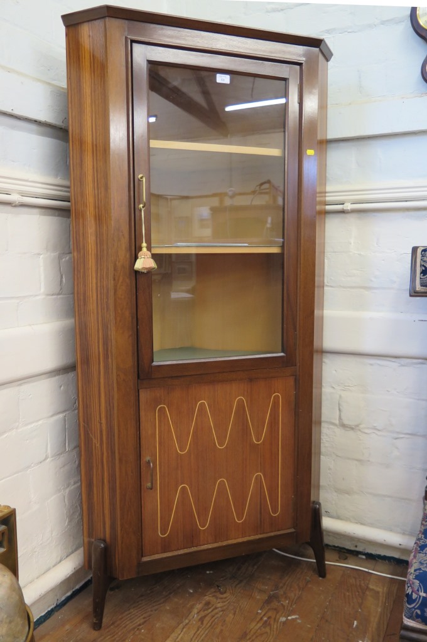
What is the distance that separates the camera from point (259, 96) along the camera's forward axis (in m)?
1.31

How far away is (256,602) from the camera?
4.65ft

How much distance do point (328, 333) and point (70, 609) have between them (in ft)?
3.58

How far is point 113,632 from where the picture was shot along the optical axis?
131 centimetres

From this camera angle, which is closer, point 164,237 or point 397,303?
point 164,237

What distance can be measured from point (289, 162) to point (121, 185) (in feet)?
1.43

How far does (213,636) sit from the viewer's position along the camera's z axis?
129 cm

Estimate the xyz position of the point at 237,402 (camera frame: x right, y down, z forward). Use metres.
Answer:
(0.06, 0.21, 1.34)

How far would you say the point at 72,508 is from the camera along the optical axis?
1.48m

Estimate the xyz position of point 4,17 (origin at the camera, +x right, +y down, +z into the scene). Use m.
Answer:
(-0.48, -0.70, 1.19)

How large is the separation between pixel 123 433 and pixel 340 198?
3.12 ft

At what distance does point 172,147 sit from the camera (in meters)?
1.27

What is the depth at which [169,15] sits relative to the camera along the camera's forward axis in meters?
1.14

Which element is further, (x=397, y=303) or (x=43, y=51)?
(x=397, y=303)

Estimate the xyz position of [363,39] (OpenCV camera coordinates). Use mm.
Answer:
(442, -832, 1517)

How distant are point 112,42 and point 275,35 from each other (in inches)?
15.7

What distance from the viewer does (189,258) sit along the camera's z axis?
4.40 ft

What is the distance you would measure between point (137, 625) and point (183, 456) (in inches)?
18.1

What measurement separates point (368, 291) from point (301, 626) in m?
0.95

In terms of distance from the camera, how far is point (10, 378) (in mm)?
1238
